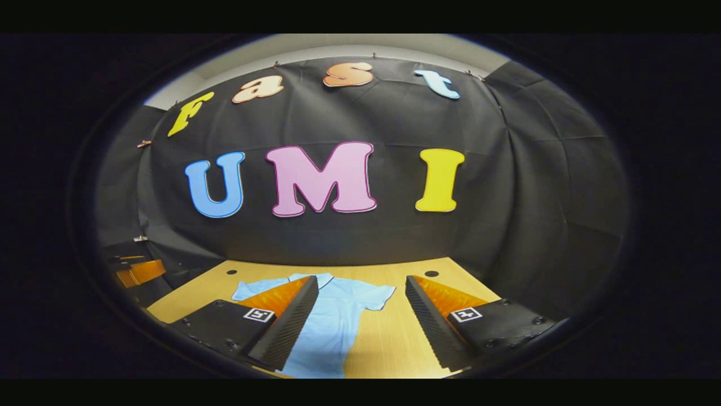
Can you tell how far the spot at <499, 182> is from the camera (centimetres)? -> 65.7cm
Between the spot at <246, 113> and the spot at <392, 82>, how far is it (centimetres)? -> 58.4cm
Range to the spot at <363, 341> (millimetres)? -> 313mm
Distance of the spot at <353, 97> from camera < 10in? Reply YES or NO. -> NO
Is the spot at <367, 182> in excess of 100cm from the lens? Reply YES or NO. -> NO
